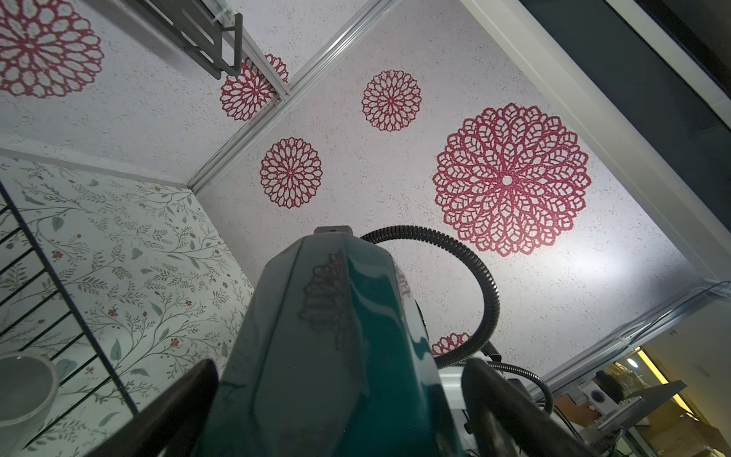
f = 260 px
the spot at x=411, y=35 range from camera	723 mm
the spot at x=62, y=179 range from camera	472 mm
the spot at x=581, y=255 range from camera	667 mm
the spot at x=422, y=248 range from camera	732 mm
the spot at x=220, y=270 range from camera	685 mm
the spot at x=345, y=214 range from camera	776 mm
